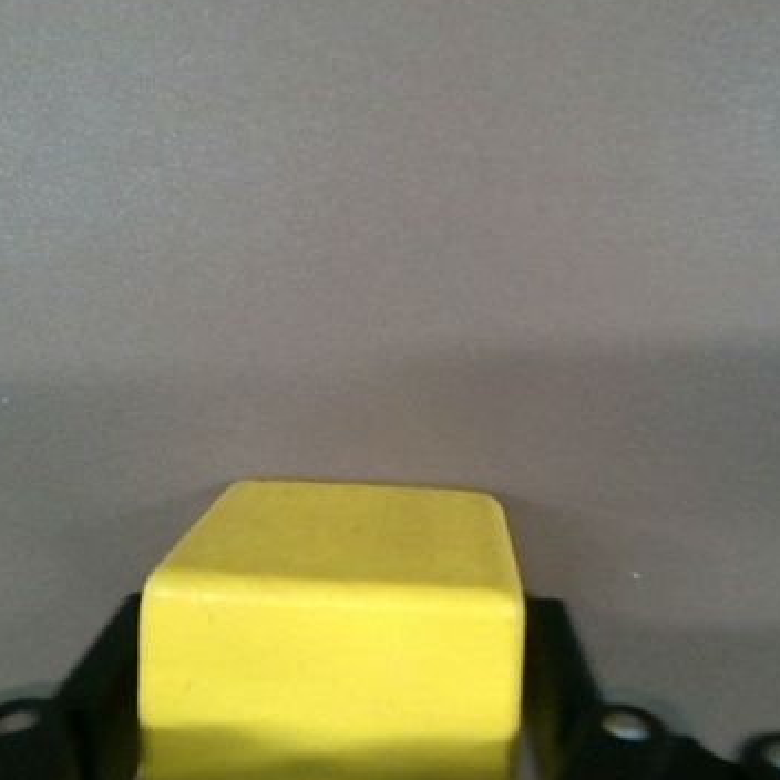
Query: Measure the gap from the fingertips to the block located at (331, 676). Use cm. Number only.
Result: 5.4
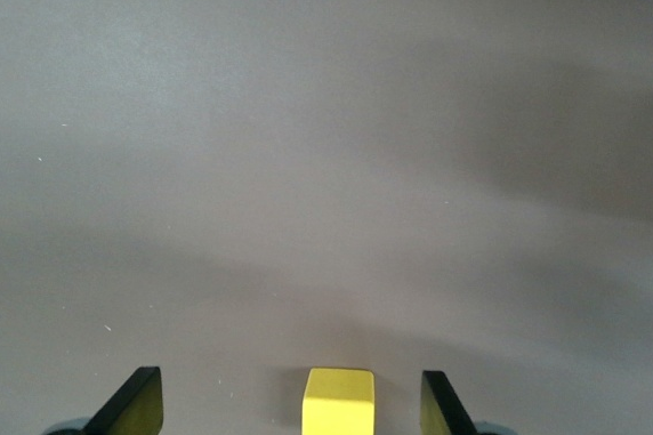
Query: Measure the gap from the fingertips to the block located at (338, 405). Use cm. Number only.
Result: 15.6
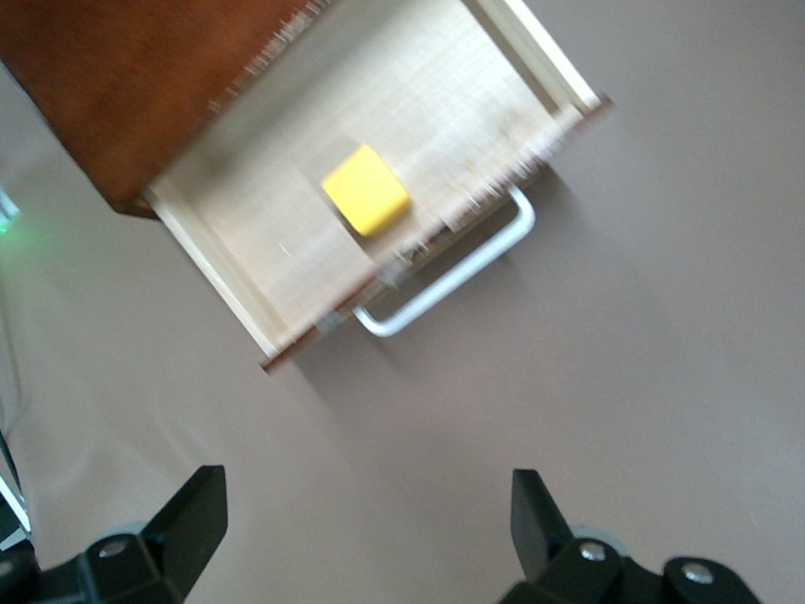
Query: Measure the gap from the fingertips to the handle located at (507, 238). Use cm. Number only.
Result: 26.7
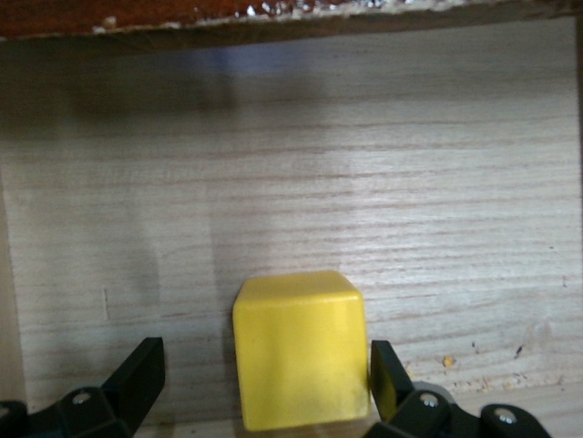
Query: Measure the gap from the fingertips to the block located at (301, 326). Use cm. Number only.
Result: 4.1
